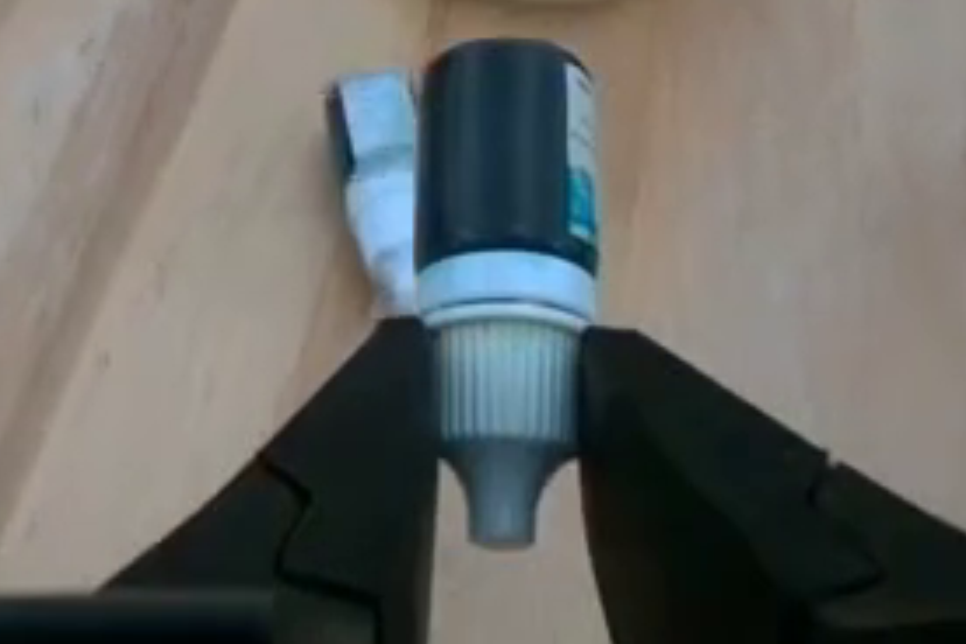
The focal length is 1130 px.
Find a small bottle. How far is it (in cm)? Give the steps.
Pixel: (505, 134)
Opposite edges: (507, 40), (507, 547)
Size in the image = 547 - 40 = 507 px
Actual size ~ 5.2 cm
Distance from the camera = focal length * actual size / size in the image = 1130 * 5.2 / 507 = 11.6 cm
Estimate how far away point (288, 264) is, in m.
0.22
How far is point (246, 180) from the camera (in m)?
0.23
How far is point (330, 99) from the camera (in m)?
0.23
